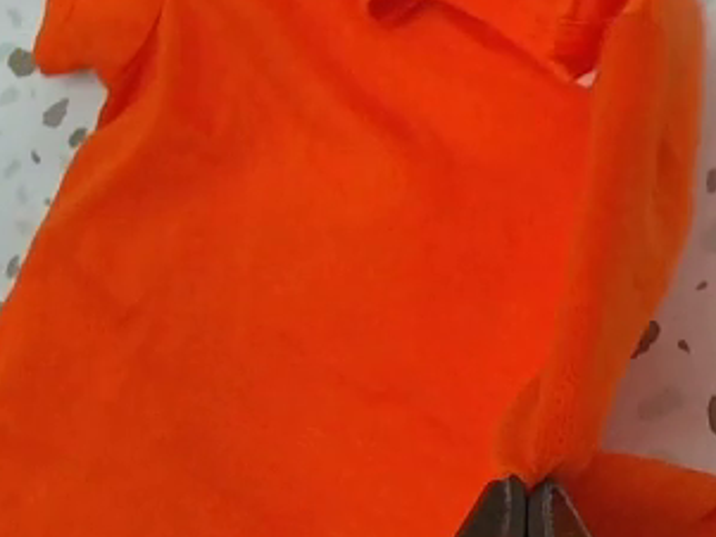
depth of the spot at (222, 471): 18.1 in
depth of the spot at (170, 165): 18.8 in
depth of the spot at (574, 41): 14.5 in
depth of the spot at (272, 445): 17.6 in
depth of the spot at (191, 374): 18.6 in
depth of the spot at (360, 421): 16.6 in
